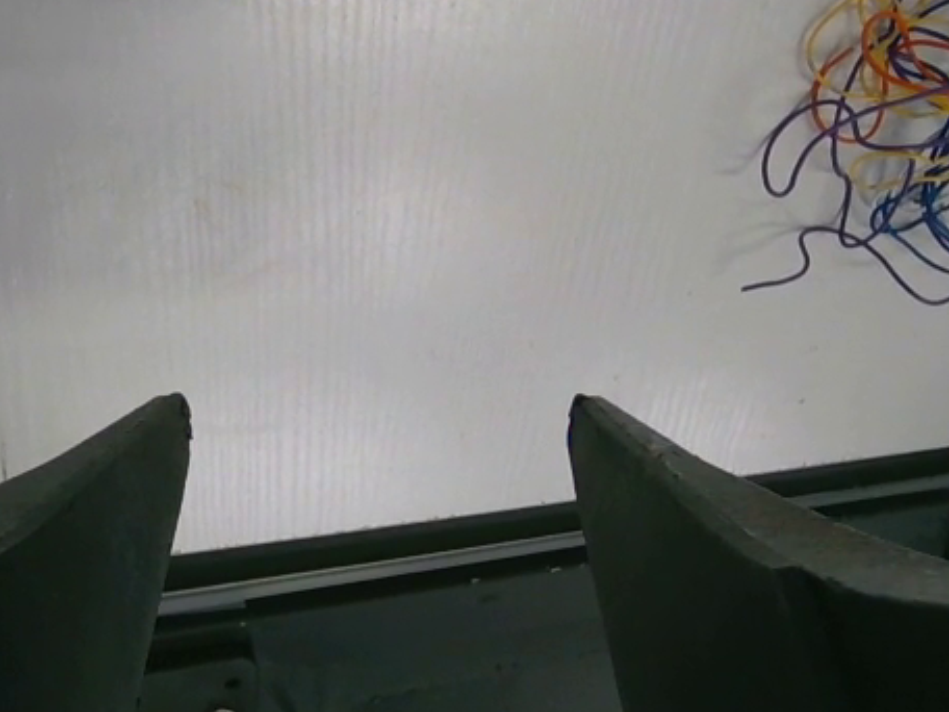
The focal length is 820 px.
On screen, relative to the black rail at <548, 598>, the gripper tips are higher.
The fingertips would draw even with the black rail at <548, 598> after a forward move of 5.9 cm.
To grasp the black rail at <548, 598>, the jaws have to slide right.
